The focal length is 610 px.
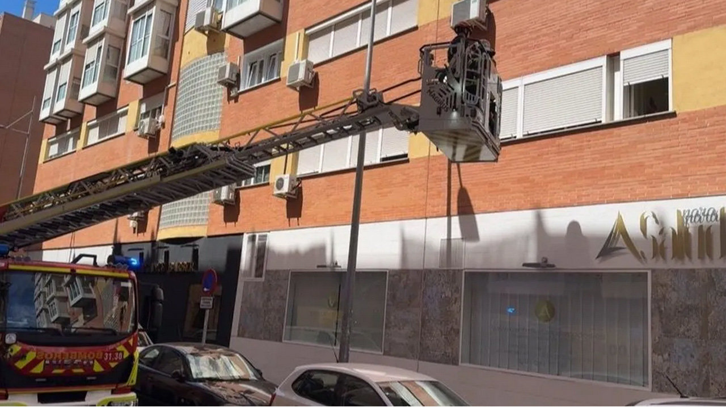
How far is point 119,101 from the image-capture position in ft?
86.9

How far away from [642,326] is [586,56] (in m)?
4.91

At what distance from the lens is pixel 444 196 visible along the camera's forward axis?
12.8 m

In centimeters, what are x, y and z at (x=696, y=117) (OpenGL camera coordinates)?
(527, 136, -970)

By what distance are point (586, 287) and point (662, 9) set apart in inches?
193

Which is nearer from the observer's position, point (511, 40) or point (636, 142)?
point (636, 142)

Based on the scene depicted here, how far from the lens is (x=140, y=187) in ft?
35.1

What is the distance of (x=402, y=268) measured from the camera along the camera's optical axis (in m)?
13.1

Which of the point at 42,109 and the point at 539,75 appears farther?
the point at 42,109

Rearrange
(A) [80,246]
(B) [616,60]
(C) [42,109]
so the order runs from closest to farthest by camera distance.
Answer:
(B) [616,60] < (A) [80,246] < (C) [42,109]

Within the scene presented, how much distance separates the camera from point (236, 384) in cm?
938

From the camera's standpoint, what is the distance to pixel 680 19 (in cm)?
1023

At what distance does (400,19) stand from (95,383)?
428 inches

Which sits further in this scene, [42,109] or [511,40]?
[42,109]

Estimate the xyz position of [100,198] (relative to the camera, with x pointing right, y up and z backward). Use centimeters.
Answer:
(-470, 8, -1101)

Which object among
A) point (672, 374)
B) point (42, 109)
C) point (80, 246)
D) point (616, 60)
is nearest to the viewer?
point (672, 374)

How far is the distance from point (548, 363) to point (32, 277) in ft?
26.5

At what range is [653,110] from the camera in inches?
410

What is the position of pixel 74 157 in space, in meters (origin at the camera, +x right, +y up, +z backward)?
(-13.41, 2.14, -28.56)

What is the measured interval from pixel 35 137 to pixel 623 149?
4490cm

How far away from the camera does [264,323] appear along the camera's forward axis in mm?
15992

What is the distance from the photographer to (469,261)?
472 inches

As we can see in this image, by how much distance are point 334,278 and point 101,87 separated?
17.4 metres
